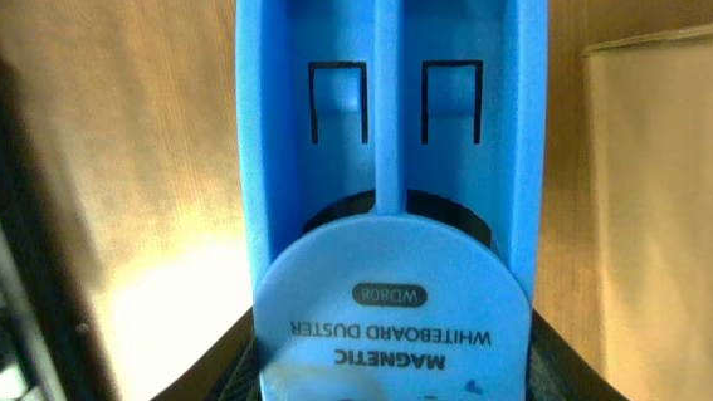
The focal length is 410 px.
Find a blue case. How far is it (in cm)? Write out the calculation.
Position in the image: (392, 54)
Edge pixels: (242, 174), (541, 174)
Size in the image = 541 - 242 = 299 px
True size ≈ 5.1 cm
Distance = focal length × true size / size in the image = 410 × 5.1 / 299 = 7.0 cm
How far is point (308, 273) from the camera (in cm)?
7.0
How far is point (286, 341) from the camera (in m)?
0.072
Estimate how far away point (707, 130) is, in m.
0.156
